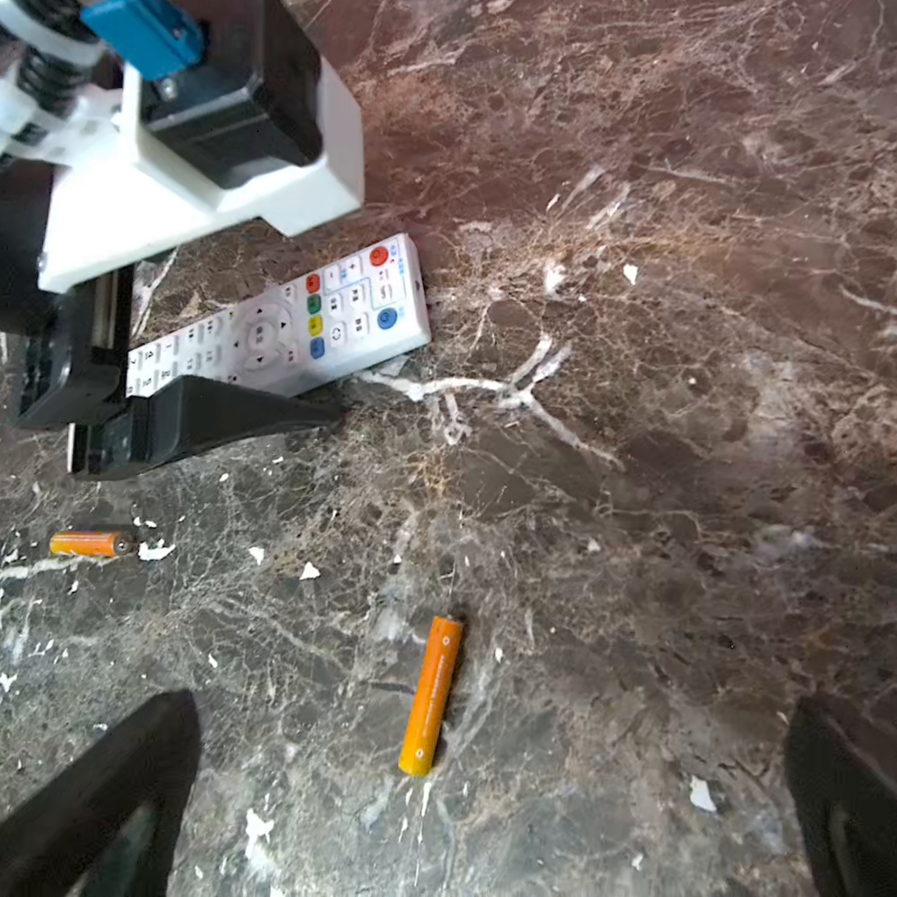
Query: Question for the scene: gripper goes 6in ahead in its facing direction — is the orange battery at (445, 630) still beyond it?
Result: nope
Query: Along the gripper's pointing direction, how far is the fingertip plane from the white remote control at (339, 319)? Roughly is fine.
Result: about 7in
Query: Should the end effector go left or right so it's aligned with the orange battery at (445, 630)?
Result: left
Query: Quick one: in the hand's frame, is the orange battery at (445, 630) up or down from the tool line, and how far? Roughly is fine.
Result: 3in down
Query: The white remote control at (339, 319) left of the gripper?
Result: yep
